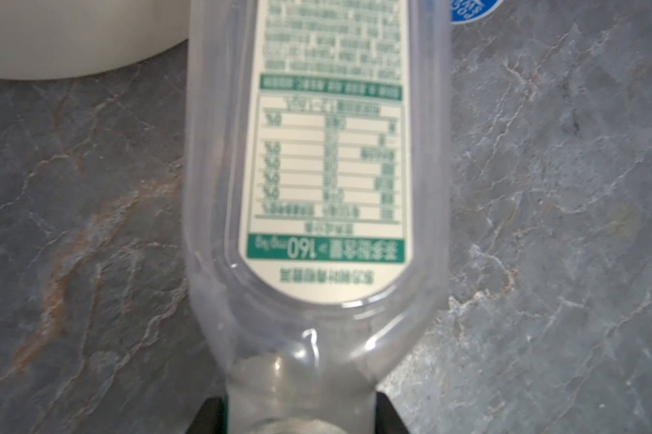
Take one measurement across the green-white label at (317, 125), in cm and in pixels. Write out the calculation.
True size ≈ 3.1 cm
Endpoints: (249, 125), (407, 125)
Size in the image = 407 − 249 = 158 px
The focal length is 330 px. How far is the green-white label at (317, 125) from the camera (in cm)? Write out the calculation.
Distance from the camera = focal length × true size ÷ size in the image = 330 × 3.1 ÷ 158 = 6.5 cm
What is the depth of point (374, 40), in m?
0.065
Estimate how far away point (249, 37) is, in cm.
6.3
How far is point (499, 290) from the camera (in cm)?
15.1
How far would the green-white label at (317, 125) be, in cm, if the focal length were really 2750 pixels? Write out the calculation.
Distance from the camera = focal length × true size ÷ size in the image = 2750 × 3.1 ÷ 158 = 54.0 cm
